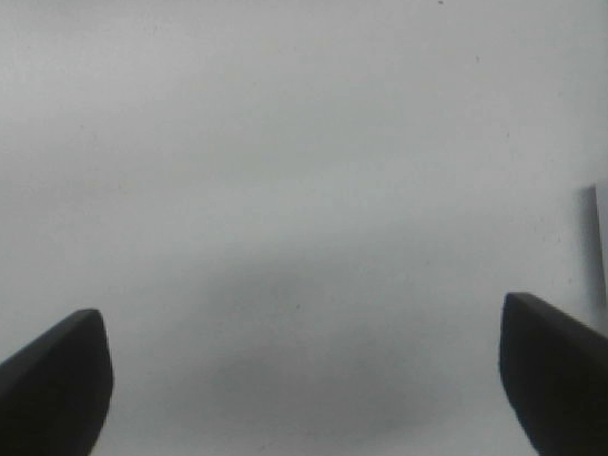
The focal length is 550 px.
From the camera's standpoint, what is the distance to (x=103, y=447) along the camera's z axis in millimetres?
245

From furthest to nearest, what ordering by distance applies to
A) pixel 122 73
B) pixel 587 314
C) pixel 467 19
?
pixel 587 314
pixel 467 19
pixel 122 73

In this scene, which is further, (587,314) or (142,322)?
(587,314)

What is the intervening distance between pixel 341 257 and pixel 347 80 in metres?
0.081

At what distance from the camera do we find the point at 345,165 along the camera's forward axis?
0.251 m

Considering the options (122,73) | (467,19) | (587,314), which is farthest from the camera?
(587,314)

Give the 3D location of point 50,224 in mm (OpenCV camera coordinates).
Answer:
(-103, -1, 227)

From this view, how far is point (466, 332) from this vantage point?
27.5 centimetres

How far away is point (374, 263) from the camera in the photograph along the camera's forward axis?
0.853 ft

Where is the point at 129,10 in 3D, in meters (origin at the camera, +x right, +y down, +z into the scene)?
(-0.071, -0.089, 0.222)

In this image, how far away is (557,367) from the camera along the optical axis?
9.9 cm

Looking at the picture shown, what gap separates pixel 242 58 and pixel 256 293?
0.103 meters

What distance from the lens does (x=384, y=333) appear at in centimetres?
26.6

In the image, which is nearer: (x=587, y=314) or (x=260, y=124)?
(x=260, y=124)

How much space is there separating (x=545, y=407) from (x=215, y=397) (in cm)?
17.4

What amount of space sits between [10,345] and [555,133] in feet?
0.862

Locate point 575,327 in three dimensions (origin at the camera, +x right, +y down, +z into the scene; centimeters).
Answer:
(4.8, 1.7, 10.0)

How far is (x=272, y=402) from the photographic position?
0.258m

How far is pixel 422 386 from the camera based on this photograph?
0.274 m

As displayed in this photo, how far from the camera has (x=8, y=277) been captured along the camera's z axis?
22.6 centimetres

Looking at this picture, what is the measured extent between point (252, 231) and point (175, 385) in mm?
75

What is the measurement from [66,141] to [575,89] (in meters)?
0.236

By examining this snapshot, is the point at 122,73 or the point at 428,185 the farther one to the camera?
the point at 428,185
